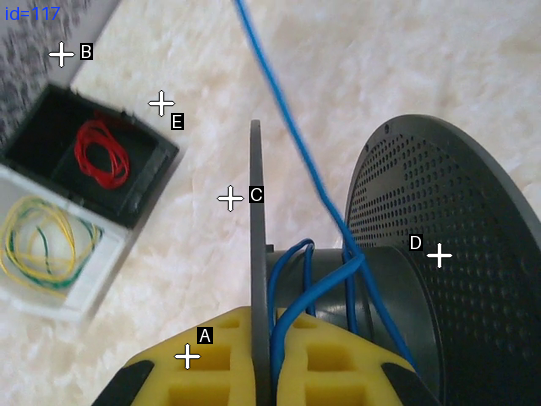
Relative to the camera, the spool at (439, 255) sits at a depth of 129 mm.
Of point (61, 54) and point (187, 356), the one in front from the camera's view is point (187, 356).
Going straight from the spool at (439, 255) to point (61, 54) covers 570 mm.
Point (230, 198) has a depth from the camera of 429 mm.
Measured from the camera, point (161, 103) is 480 mm away.
